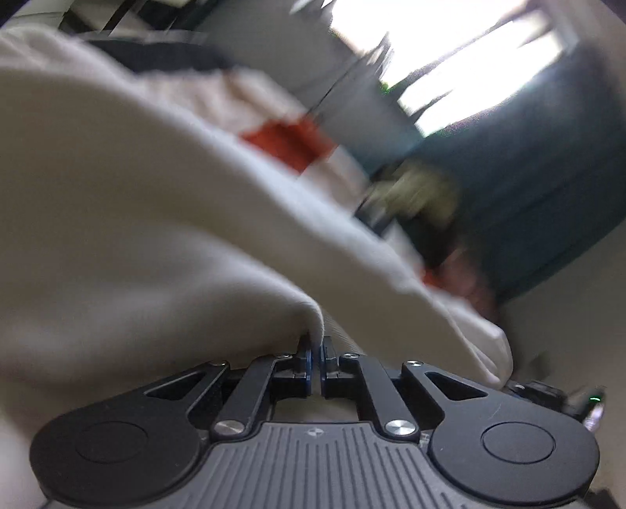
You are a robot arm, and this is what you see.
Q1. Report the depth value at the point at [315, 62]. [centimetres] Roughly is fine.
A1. About 122 cm.

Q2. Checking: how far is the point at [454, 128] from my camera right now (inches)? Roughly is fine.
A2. The depth is 49 in.

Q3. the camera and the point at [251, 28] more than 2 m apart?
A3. No.

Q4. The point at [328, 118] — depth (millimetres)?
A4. 1371 mm.

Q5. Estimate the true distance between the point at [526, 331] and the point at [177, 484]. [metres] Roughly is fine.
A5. It comes to 2.15 m.

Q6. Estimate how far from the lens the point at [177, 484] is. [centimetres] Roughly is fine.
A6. The camera is 4 cm from the point at [177, 484].

